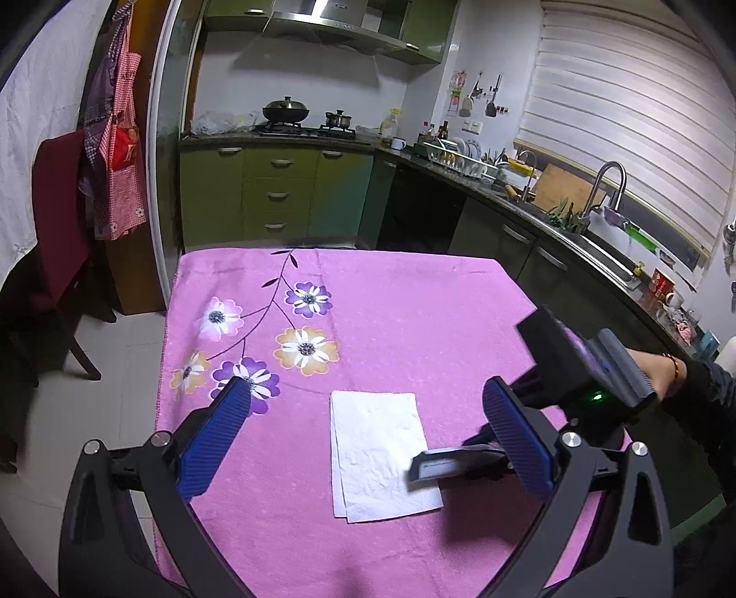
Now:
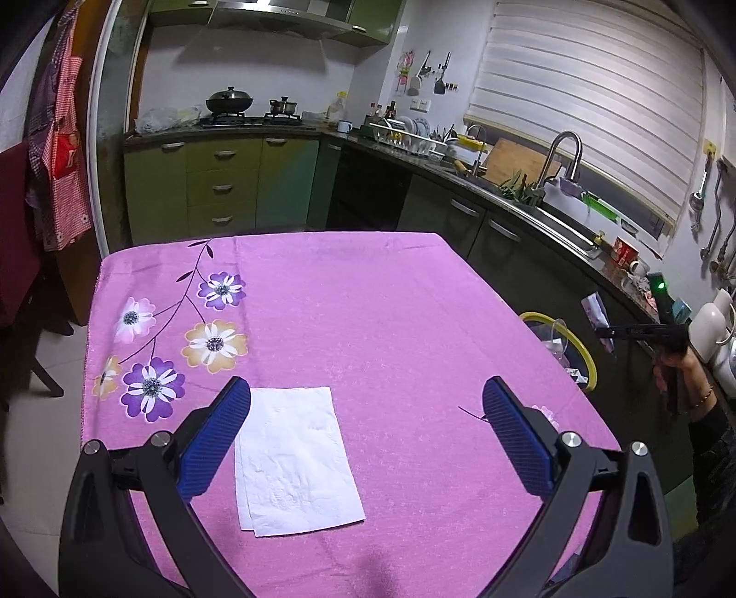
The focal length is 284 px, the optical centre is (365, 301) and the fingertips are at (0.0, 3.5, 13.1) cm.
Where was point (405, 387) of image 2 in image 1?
[475, 397]
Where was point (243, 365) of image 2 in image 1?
[335, 370]
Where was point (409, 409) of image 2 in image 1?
[479, 416]
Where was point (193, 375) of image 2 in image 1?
[287, 376]
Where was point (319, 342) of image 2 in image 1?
[401, 353]
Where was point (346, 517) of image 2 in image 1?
[427, 505]
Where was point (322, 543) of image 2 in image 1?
[405, 528]
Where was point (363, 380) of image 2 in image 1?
[440, 389]
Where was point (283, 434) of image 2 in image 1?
[375, 432]
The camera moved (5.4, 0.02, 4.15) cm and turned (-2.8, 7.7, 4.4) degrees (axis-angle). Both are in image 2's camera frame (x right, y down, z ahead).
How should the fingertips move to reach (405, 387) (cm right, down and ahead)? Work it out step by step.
Same point in image 1: (475, 397)
Lens distortion: too large to triangulate
Estimated depth ~ 28.4 cm
Right of the camera ~ 4.1 cm
Down from the camera ~ 8.9 cm
Offset = (right, down, depth) - fingertips = (4.1, 8.9, 28.4) - (0.0, 3.5, 13.1) = (4.1, 5.4, 15.3) cm
Would closing now pinch that exact spot? no
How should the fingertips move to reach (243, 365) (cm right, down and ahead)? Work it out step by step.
Same point in image 1: (335, 370)
Lens distortion: too large to triangulate
Estimated depth ~ 25.8 cm
Right of the camera ~ -12.1 cm
Down from the camera ~ 6.3 cm
Offset = (right, down, depth) - fingertips = (-12.1, 6.3, 25.8) - (0.0, 3.5, 13.1) = (-12.1, 2.8, 12.7) cm
Would closing now pinch that exact spot? no
